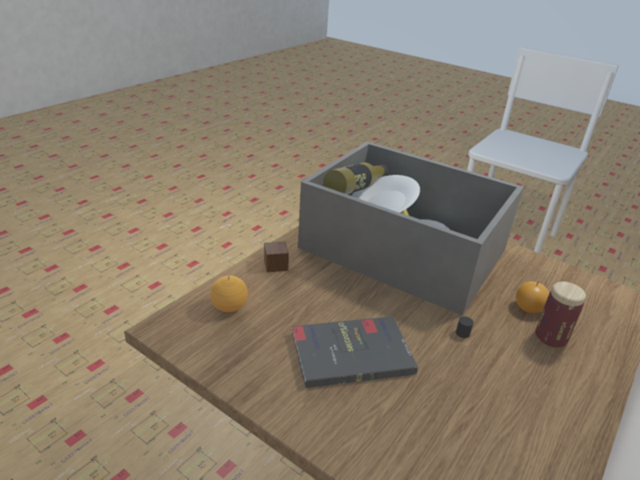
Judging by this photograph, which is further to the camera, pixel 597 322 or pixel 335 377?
pixel 597 322

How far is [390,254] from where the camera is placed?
1.094 m

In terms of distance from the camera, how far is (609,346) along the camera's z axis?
39.85 inches

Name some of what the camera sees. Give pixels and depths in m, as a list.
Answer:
- plate (391, 192): 1.288 m
- bottle (354, 178): 1.153 m
- block (276, 256): 1.126 m
- cylinder (464, 327): 0.994 m

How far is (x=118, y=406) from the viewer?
1.644m

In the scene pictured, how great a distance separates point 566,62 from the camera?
7.722 ft

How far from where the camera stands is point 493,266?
119.9cm

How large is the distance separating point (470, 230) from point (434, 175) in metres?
0.161

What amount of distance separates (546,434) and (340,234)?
1.777 ft

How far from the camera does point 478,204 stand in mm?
1256

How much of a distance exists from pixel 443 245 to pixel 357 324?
0.734 feet

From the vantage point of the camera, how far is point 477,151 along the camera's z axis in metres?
2.373

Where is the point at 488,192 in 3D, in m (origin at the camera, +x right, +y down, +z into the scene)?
(0.389, -0.110, 1.229)

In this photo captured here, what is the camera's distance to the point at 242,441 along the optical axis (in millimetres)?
1568

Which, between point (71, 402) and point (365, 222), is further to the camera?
point (71, 402)

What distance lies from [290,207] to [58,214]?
1.130m

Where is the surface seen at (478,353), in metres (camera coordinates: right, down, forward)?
(0.291, 0.207, 0.975)

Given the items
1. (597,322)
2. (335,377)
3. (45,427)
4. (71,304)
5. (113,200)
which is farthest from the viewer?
(113,200)
